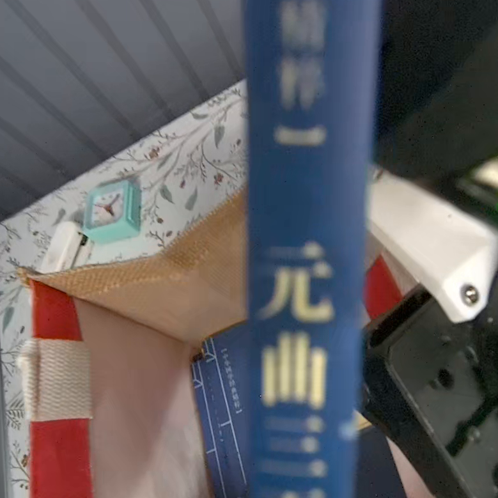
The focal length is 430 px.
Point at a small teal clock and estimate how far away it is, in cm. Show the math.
Location: (114, 202)
Opposite edges: (111, 183), (111, 241)
Size in the image = 241 - 183 = 58 px
Real size ≈ 7.0 cm
Distance = focal length * real size / size in the image = 430 * 7.0 / 58 = 51.9 cm
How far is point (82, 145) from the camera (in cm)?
58.3
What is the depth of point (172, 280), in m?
0.251
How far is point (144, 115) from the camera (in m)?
0.584
